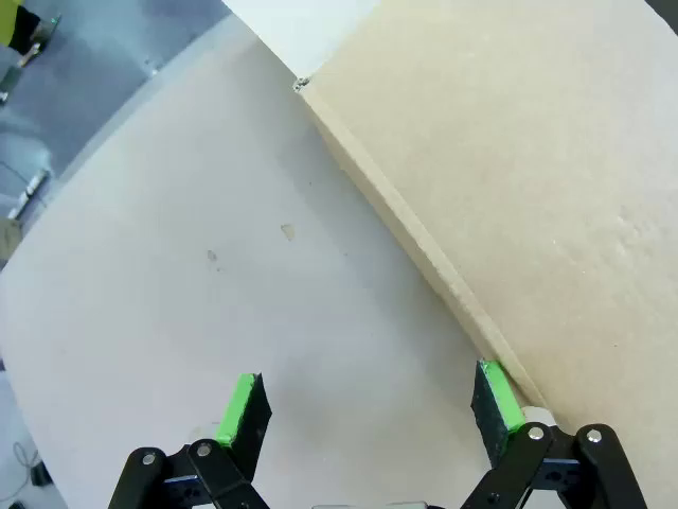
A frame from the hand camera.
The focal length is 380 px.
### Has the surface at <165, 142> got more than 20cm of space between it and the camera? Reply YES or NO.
YES

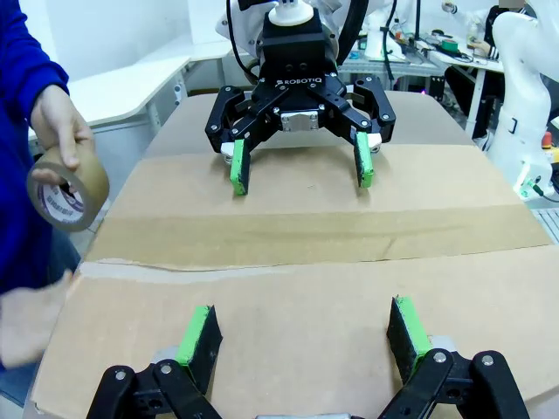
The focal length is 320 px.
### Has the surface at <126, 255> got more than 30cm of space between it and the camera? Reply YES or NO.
NO

